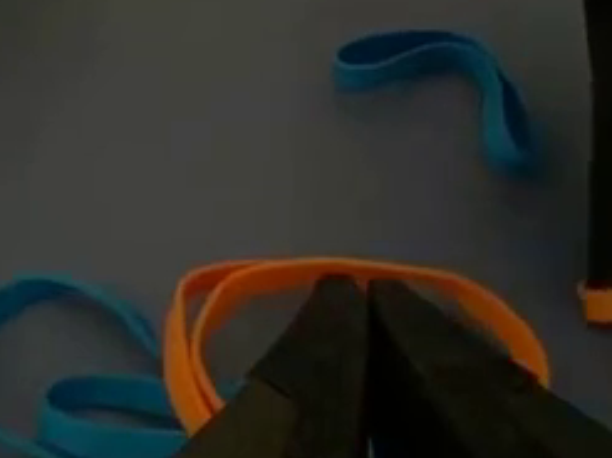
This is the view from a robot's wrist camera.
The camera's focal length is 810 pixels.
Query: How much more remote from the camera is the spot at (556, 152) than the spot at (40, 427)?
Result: Approx. 5.3cm
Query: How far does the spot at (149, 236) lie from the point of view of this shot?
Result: Approx. 17.7cm
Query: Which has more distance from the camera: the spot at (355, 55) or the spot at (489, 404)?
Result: The spot at (355, 55)
